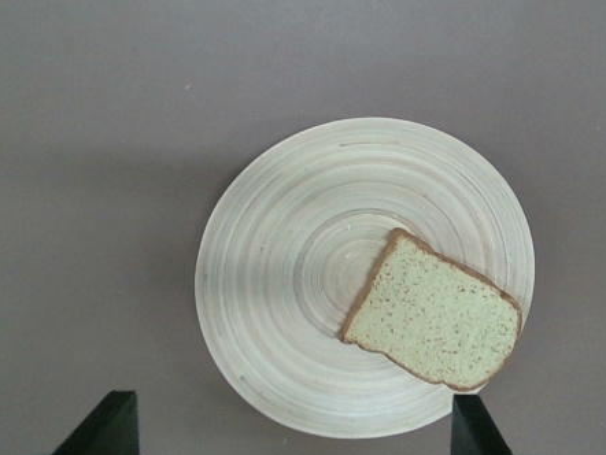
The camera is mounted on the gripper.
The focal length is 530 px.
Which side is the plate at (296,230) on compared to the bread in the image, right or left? left
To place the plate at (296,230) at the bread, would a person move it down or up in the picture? down
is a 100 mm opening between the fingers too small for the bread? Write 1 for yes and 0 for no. 1
